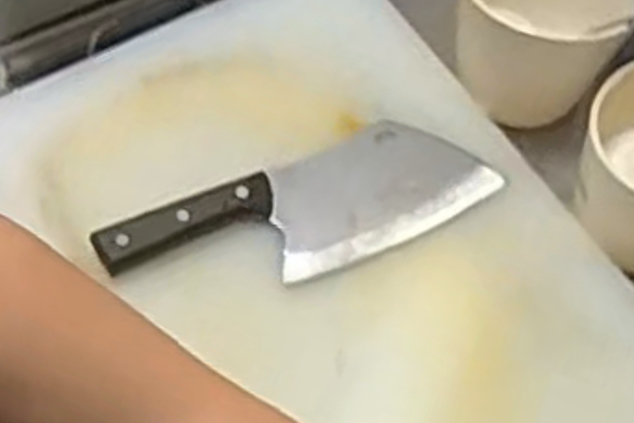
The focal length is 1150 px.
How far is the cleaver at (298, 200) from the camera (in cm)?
70.3
